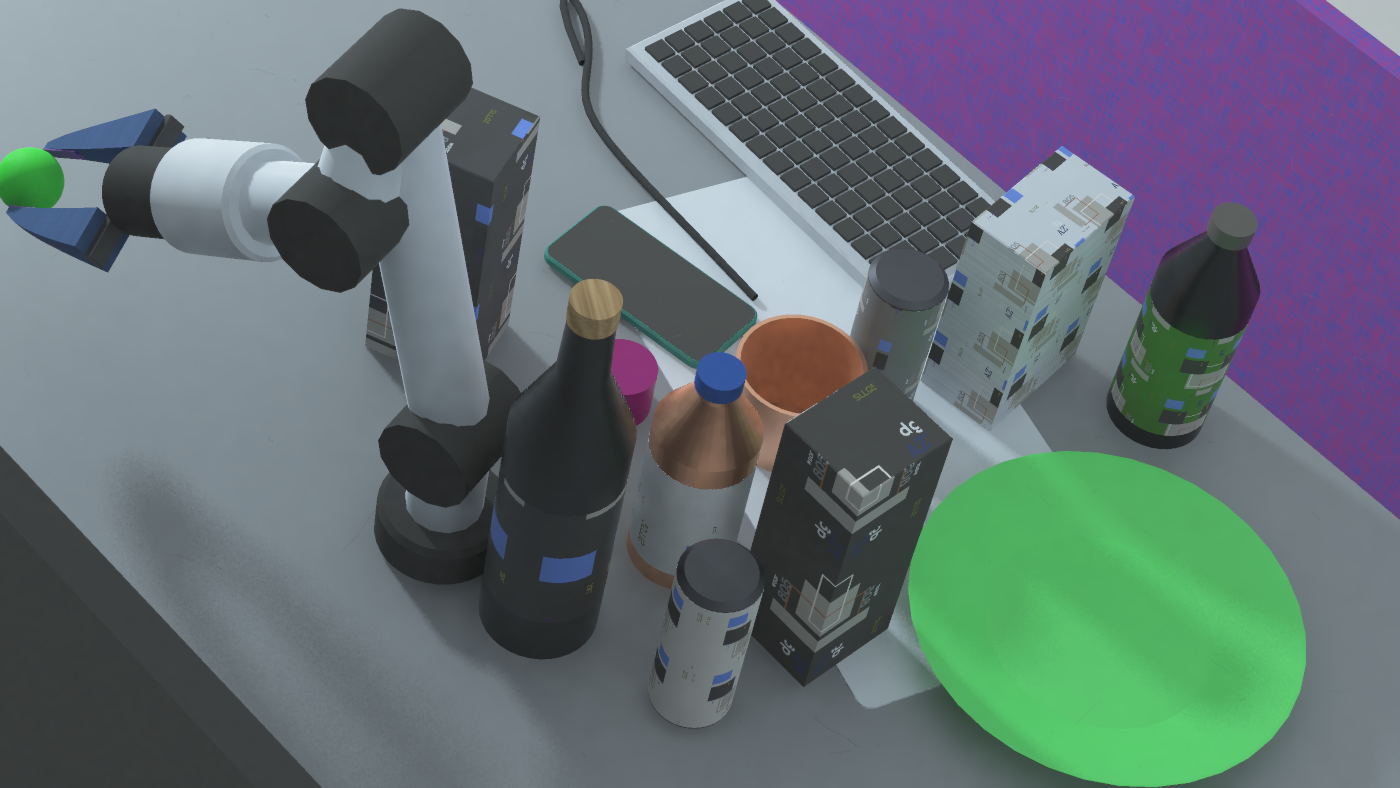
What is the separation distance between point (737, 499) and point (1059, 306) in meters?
0.277

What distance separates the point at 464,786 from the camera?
1.816 meters

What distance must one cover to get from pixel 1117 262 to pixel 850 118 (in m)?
0.401

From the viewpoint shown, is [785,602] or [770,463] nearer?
[785,602]

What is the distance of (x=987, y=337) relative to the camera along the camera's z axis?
199.7 centimetres

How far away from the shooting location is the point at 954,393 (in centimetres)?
205.2

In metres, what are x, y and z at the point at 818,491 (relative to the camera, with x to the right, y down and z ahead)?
(0.070, 0.057, 1.776)

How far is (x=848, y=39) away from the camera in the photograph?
262.7cm

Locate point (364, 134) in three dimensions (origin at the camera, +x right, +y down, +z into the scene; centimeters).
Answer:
(-18.3, -14.2, 165.1)

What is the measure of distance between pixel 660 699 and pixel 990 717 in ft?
0.678

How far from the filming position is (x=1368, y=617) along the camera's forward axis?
2.000 metres

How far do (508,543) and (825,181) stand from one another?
0.467 metres

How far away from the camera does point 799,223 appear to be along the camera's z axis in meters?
2.140

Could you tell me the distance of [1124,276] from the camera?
250.8cm

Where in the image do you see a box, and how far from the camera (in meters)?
(1025, 287), 1.945 meters

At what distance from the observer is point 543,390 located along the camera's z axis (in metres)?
1.728

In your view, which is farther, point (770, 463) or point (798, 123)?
point (798, 123)

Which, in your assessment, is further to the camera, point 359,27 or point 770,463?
point 359,27
